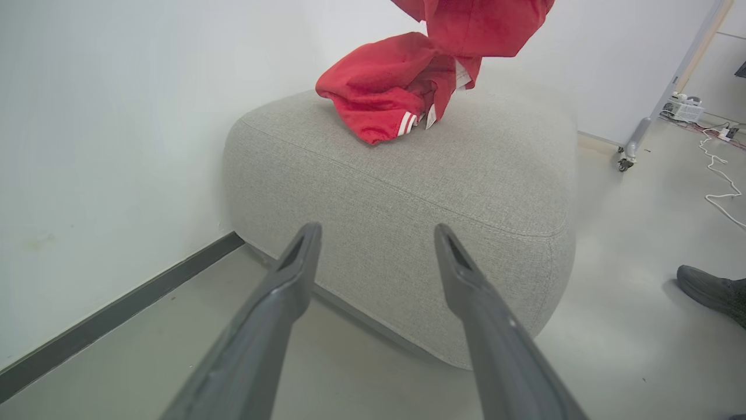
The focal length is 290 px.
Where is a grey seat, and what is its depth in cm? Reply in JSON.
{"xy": [408, 192], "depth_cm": 34.9}
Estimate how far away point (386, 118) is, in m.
0.378
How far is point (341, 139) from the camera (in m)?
0.400
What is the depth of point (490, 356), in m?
0.088
